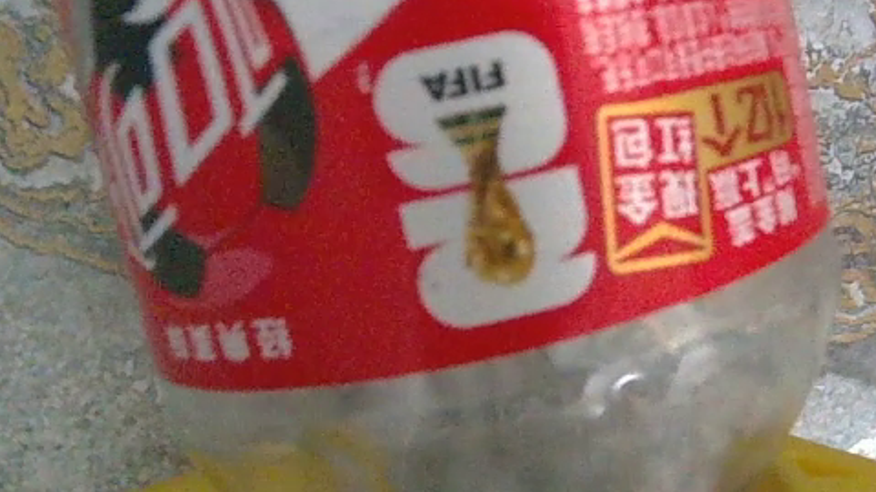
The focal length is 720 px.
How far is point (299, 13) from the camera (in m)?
0.05
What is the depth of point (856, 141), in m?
0.12
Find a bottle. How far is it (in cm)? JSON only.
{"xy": [439, 75], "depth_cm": 5.4}
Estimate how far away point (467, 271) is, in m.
0.06
